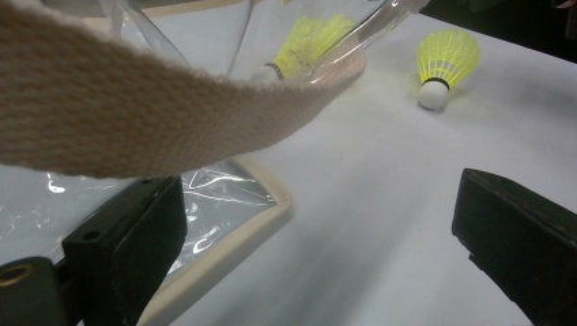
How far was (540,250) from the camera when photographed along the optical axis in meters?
0.064

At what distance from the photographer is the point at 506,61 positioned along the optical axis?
416 millimetres

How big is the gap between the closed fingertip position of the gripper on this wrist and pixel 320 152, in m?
0.119

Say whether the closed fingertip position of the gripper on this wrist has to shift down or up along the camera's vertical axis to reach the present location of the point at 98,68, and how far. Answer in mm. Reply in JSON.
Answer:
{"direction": "up", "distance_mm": 20}

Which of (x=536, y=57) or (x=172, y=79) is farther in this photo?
(x=536, y=57)

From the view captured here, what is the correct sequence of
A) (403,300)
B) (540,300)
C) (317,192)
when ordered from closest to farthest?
(540,300)
(403,300)
(317,192)

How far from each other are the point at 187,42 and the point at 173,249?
0.319 m

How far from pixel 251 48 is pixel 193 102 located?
1.090 ft

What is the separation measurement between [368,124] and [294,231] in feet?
0.444

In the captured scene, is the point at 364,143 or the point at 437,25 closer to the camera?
the point at 364,143

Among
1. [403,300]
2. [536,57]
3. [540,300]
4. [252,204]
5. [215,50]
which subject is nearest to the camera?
[540,300]

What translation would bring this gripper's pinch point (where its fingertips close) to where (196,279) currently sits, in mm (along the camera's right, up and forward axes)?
(-53, -47, 25)

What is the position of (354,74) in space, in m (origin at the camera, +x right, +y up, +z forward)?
(0.024, 0.033, 0.110)

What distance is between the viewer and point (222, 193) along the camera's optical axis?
184 millimetres

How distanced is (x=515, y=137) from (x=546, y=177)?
0.051 metres

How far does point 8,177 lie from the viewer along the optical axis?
0.178 metres

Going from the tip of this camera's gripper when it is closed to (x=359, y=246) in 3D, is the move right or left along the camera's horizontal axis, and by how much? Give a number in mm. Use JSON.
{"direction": "right", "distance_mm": 33}

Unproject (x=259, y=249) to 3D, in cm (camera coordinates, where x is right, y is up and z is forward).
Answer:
(-1.7, -4.8, 16.6)

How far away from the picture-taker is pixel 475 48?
0.301 meters

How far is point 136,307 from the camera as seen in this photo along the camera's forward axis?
67mm

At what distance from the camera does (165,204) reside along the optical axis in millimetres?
77

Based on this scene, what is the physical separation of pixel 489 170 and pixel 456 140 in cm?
3.8

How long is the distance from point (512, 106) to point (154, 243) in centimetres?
38.8

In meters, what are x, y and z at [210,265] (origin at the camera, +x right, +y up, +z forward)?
(-0.038, -0.050, 0.143)

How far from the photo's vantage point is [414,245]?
18.2 centimetres

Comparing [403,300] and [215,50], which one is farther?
[215,50]

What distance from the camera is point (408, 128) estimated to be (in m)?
0.270
